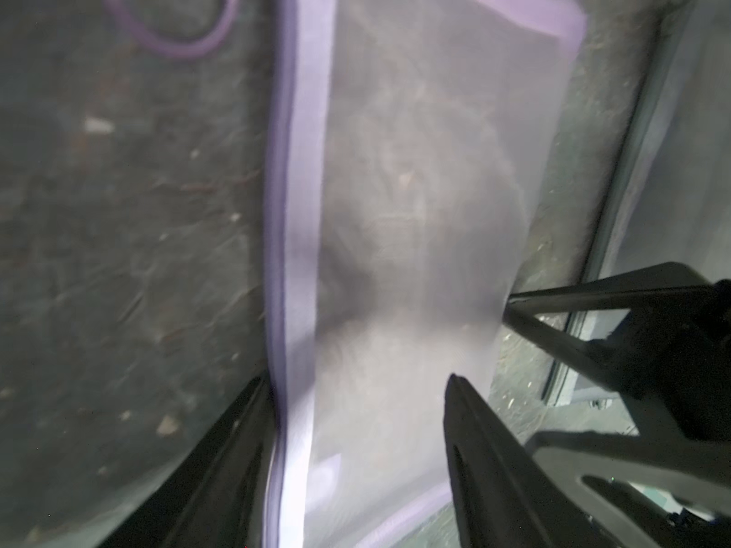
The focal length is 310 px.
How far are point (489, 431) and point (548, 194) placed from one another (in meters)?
0.12

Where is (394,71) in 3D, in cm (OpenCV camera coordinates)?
(0.8, -5.3, 8.4)

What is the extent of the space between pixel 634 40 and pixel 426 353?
0.566ft

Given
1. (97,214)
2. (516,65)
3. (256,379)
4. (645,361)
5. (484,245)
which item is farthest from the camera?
(645,361)

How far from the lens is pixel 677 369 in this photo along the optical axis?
0.483 feet

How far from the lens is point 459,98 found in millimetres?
99

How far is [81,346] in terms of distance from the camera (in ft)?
0.21

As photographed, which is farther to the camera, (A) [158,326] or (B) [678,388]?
(B) [678,388]

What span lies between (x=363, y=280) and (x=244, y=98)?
5.9cm

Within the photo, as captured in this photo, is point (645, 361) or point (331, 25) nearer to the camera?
point (331, 25)

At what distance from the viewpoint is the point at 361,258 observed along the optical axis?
9.8 centimetres

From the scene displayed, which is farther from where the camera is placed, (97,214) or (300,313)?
(300,313)

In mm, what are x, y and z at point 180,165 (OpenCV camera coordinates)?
(-40, -22, 64)

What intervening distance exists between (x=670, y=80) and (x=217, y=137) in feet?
0.72

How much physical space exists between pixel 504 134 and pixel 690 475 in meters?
0.11

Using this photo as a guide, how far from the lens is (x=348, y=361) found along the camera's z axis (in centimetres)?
10.9

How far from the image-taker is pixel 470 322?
0.14m

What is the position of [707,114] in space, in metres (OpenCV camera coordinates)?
(0.190, -0.084, 0.177)

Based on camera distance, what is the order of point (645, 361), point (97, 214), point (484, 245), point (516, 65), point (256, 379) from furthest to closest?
point (645, 361)
point (484, 245)
point (516, 65)
point (256, 379)
point (97, 214)

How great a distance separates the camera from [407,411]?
0.14m

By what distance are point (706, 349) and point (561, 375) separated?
87 mm

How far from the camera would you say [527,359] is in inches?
7.67

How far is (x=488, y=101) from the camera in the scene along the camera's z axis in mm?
107
